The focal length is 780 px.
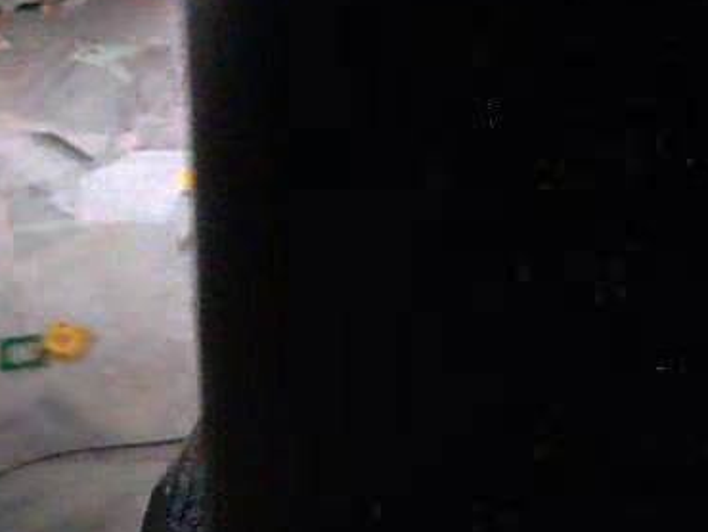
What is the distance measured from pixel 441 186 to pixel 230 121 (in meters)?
0.01

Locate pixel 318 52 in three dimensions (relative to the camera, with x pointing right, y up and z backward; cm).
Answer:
(-0.2, 1.4, -5.1)

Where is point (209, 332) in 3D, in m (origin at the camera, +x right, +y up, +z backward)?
(-0.010, -0.005, -0.055)

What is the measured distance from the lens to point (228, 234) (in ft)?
0.17

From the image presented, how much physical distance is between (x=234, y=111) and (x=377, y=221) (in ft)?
0.04

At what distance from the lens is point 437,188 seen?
54 millimetres

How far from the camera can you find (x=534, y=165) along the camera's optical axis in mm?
55

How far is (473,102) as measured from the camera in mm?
53

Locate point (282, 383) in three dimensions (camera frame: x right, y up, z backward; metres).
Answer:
(-0.005, -0.008, -0.055)

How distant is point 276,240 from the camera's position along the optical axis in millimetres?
53

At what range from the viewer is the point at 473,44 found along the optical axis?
0.05m

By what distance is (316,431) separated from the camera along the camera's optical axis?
56mm

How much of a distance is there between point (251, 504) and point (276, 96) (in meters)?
0.03

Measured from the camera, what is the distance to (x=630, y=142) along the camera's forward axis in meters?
0.06

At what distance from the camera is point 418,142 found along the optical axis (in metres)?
0.05
